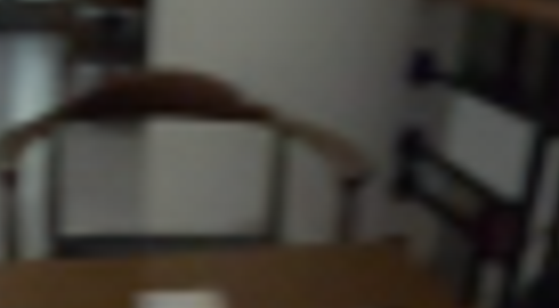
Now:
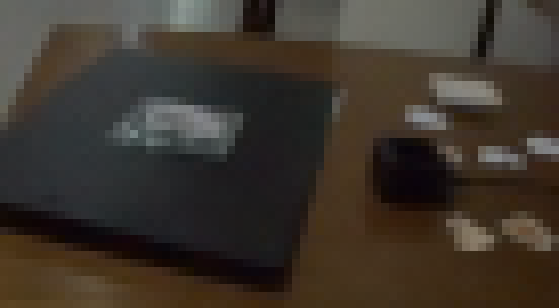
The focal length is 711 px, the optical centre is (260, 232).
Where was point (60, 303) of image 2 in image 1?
out of view
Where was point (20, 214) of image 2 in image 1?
out of view
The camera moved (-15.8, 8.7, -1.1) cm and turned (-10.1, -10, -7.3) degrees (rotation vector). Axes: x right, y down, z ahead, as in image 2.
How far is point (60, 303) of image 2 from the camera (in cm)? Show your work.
Match in image 1: out of view, so can't triangulate
Depth by eye: about 36.9 cm
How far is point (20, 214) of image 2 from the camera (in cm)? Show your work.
Match in image 1: out of view, so can't triangulate
Depth by eye: about 43.4 cm
